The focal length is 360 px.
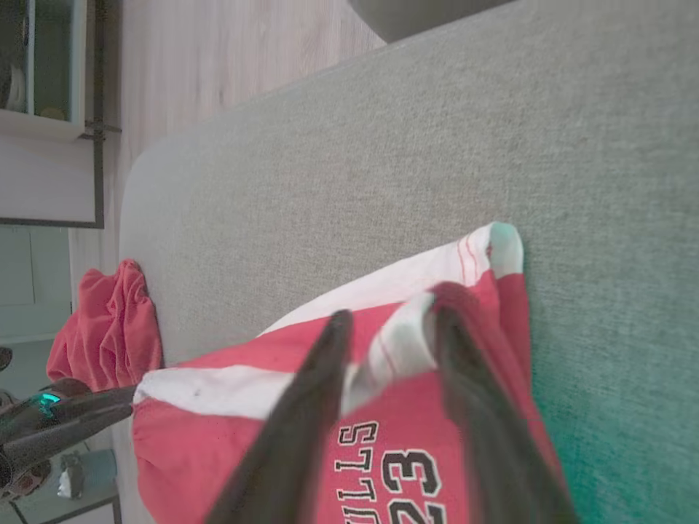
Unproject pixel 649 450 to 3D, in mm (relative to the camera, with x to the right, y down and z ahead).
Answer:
(85, 53, 87)

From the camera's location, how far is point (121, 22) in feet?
6.212

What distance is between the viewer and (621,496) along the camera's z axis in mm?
93

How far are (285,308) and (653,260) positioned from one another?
0.599ft

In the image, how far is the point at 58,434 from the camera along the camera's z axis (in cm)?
25.7

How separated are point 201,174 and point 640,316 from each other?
0.334m

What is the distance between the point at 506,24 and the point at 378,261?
106mm

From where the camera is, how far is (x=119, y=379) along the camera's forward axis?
1.261ft

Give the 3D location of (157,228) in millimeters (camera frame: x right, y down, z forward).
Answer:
(-209, -36, 419)

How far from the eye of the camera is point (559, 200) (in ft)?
0.369

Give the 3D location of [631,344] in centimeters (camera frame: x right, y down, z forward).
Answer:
(8.1, 2.4, 9.3)

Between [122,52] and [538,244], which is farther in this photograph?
[122,52]

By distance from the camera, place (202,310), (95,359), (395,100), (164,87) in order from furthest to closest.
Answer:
1. (164,87)
2. (95,359)
3. (202,310)
4. (395,100)

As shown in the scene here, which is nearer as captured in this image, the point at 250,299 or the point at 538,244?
the point at 538,244

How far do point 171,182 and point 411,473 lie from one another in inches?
14.71

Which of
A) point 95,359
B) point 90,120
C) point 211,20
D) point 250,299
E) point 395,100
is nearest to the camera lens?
point 395,100

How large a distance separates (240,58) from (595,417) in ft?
3.907

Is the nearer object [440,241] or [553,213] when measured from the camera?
[553,213]

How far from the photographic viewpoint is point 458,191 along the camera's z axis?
0.462ft

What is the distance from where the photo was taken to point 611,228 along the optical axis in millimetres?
100

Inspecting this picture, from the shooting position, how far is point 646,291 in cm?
9.2

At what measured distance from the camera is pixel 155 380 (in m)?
0.266

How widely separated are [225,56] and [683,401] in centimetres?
129.5
